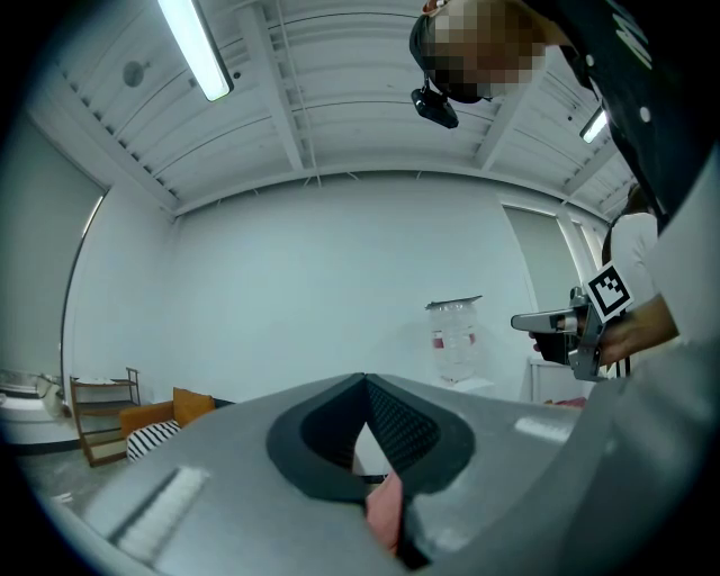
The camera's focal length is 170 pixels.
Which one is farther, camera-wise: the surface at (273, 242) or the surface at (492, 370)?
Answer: surface at (273, 242)
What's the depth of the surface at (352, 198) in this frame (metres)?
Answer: 1.44
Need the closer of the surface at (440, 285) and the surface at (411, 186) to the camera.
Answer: surface at (440, 285)
